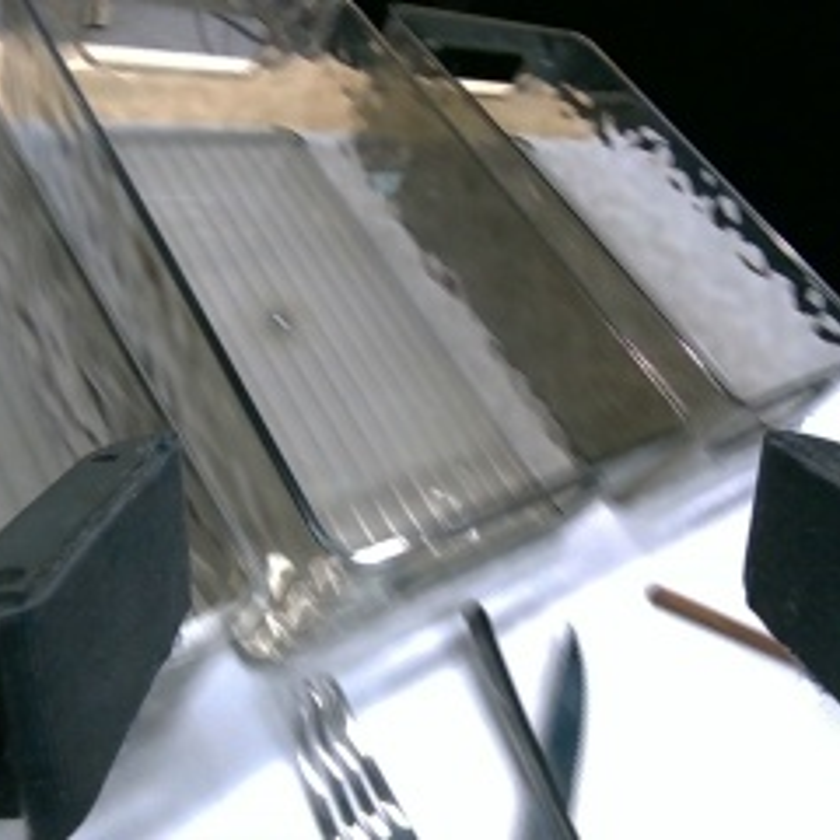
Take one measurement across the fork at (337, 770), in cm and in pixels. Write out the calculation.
Physical size ~ 1.9 cm
Opposite edges: (307, 786), (366, 756)
Apparent size = sqrt((366 - 307)**2 + (786 - 756)**2) = 66 px
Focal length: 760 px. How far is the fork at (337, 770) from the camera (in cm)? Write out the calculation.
Depth = focal length * physical size / apparent size = 760 * 1.9 / 66 = 21.9 cm
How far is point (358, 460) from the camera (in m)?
0.291
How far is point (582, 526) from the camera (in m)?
0.323
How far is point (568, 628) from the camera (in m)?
0.287
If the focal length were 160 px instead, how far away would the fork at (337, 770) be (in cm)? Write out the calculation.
Depth = focal length * physical size / apparent size = 160 * 1.9 / 66 = 4.6 cm
